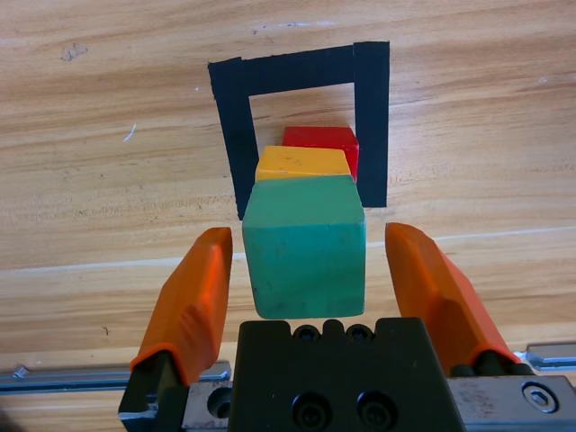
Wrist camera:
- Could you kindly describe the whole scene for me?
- A gripper with two coloured fingers reaches in from the bottom of the view, with a green block between them and yellow and red blocks just beyond it. Dark tape outlines an area on the light wooden surface around the far blocks. Metal rails are partly visible near the lower left and right edges.
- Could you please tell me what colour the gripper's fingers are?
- Orange
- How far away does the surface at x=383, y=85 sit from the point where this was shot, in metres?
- 0.204 m.
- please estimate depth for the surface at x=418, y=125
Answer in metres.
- 0.214 m.
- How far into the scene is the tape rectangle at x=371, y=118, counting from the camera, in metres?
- 0.213 m.
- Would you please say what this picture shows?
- A robot gripper is positioned around a stack of coloured blocks on a wooden surface.
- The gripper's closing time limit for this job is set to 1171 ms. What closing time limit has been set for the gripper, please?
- 1171 ms
